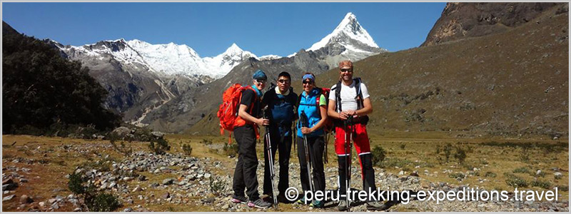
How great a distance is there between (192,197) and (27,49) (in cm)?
3472

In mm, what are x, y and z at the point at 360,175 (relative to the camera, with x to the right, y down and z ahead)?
(2779, 2566, 12430)

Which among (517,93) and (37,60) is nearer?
(37,60)

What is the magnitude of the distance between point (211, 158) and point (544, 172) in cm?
1568

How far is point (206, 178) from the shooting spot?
37.1 ft

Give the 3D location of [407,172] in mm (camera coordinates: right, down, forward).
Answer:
(4782, 2594, 13109)

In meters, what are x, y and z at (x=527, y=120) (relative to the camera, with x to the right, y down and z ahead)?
(45.92, 2.65, 63.41)

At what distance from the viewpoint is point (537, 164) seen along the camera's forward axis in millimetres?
17547

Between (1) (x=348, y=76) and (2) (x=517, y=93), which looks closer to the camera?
(1) (x=348, y=76)

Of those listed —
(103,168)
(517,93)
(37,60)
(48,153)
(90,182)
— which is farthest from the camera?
(517,93)

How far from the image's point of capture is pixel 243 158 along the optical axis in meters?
7.99

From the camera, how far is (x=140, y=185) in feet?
33.7

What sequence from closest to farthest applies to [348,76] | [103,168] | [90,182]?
1. [348,76]
2. [90,182]
3. [103,168]

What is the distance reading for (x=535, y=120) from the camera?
62.3m

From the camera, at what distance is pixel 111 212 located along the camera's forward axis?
7090 millimetres

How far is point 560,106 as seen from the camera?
62094mm

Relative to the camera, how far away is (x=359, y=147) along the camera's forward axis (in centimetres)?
762

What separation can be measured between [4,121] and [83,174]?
2335cm

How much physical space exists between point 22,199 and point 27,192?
2.88 feet

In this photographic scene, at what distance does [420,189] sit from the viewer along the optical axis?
32.4 ft

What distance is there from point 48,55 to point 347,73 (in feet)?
125

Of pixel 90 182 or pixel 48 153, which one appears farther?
pixel 48 153

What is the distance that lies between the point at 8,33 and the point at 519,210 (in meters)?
46.3
